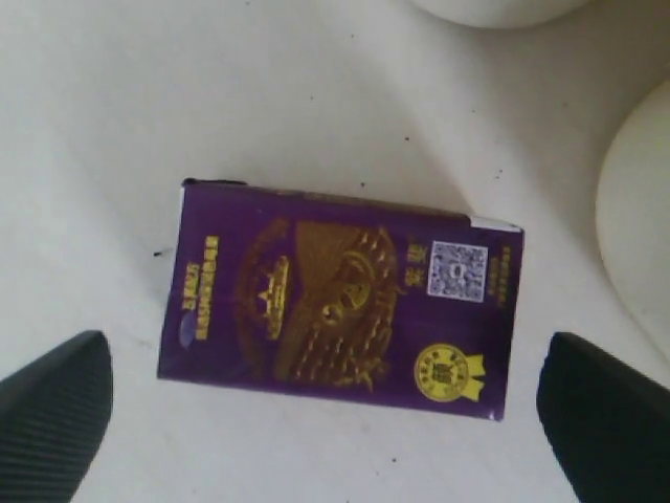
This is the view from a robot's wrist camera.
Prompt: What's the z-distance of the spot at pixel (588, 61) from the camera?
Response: 15.8 cm

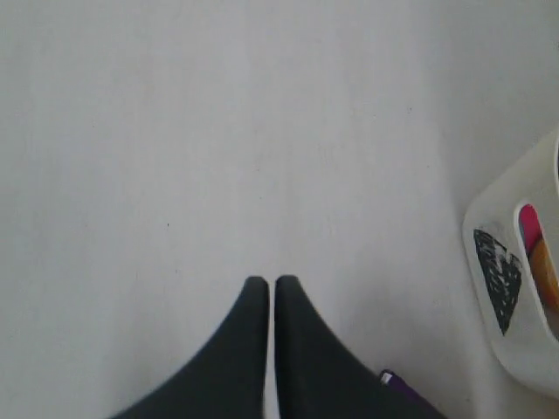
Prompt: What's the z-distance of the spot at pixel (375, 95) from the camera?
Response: 38.9 cm

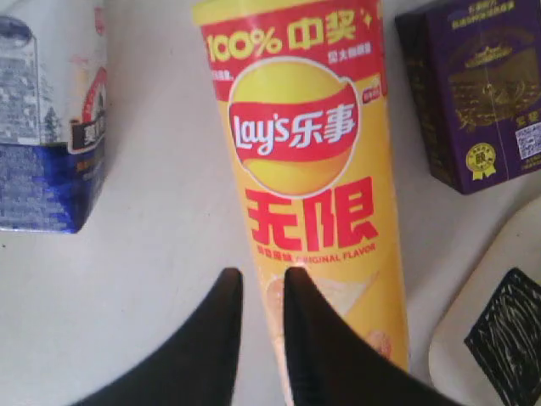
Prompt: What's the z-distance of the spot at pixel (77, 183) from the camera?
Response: 16.2 cm

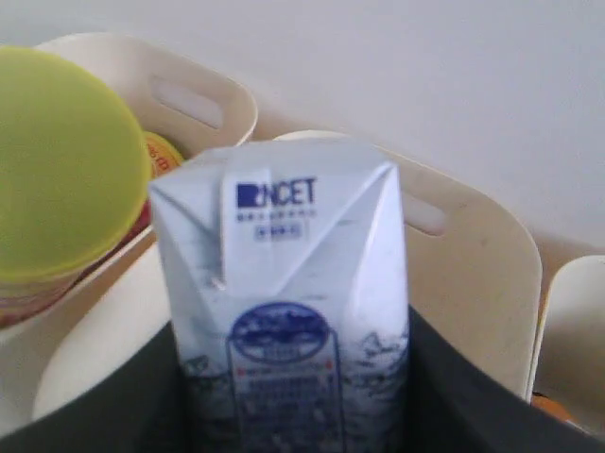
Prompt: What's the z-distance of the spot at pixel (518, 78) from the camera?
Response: 25.2 cm

